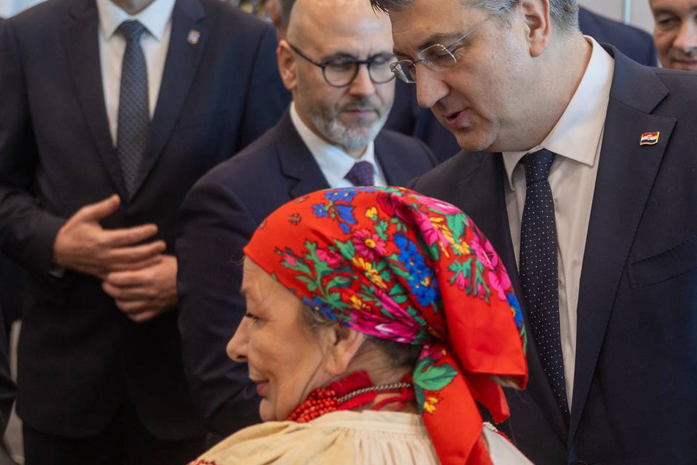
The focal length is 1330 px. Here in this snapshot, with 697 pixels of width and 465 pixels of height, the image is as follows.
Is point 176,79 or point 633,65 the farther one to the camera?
point 176,79

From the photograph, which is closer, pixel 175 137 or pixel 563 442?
pixel 563 442

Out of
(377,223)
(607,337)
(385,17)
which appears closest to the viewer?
(377,223)

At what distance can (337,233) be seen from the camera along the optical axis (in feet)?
4.83

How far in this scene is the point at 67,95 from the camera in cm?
296

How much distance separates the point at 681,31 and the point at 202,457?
1750 millimetres

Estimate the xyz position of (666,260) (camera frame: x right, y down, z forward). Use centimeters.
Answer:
(41, 3, 176)

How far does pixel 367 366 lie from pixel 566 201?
0.49m

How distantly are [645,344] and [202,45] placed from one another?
1550mm

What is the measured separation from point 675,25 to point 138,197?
123 centimetres

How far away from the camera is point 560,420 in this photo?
185 cm

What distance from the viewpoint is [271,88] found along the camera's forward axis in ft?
10.1

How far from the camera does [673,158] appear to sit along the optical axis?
1.78 m

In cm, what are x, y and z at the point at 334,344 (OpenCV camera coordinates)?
(-2, 13, 153)

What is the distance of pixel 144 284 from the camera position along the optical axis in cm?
280

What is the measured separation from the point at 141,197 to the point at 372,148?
57cm

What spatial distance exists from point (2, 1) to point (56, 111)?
464 centimetres

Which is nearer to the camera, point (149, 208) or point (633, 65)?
point (633, 65)

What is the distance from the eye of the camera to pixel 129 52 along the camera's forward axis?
301cm

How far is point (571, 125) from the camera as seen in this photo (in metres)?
1.83

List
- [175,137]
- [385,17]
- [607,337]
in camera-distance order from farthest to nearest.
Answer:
[175,137]
[385,17]
[607,337]

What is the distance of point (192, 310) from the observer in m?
2.41

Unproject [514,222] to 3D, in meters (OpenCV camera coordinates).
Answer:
(0.24, -0.02, 1.93)
